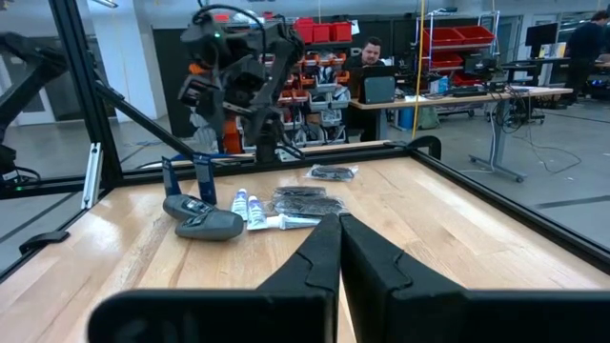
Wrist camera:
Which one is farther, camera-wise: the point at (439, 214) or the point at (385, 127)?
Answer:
the point at (385, 127)
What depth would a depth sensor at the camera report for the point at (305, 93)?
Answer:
approx. 7.6 ft
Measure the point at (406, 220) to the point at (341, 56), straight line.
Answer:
approx. 6.7 ft
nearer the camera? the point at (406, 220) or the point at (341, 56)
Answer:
the point at (406, 220)
